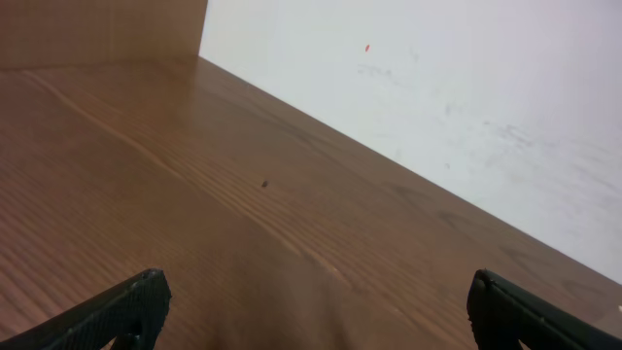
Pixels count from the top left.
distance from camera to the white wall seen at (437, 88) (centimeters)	54
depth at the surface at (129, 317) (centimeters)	8
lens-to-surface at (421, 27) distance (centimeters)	52
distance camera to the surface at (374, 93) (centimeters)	59
